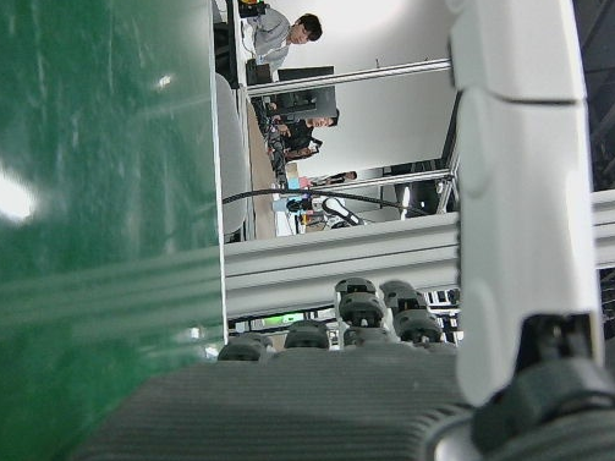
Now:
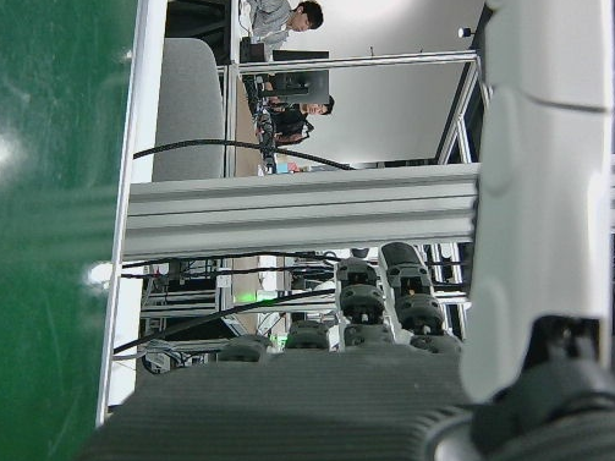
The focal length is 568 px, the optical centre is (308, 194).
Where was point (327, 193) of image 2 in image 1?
[390, 243]
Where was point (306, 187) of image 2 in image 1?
[370, 238]
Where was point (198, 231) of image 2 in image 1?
[270, 289]
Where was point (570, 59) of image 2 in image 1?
moved
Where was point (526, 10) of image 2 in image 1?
moved
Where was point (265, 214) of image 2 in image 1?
[334, 268]
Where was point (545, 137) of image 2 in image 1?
moved
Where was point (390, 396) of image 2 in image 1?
on the gripper
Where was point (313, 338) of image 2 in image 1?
on the gripper
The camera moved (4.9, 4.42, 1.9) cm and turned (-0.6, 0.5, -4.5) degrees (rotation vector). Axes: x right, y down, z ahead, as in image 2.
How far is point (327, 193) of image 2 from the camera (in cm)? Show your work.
Same point in image 1: (390, 243)
Lens distortion: small
With the camera's turn undone = (390, 243) rotated by (0.6, -0.5, 4.5) degrees = (381, 243)
Disparity in x = 381 − 327 = 54 px
Pixels from centre = 381 − 308 = 73 px
Depth = (focal length × move right − pixels from centre × move ahead) ÷ disparity = (568 × 4.9 − 73 × 1.9) ÷ 54 = (2783.2 − 138.7) ÷ 54 = 2644.5 ÷ 54 = 49.0 cm
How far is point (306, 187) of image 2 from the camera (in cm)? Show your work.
Same point in image 1: (370, 238)
Lens distortion: small
With the camera's turn undone = (370, 238) rotated by (0.6, -0.5, 4.5) degrees = (362, 237)
Disparity in x = 362 − 306 = 56 px
Pixels from centre = 362 − 308 = 54 px
Depth = (focal length × move right − pixels from centre × move ahead) ÷ disparity = (568 × 4.9 − 54 × 1.9) ÷ 56 = (2783.2 − 102.6) ÷ 56 = 2680.6 ÷ 56 = 47.9 cm
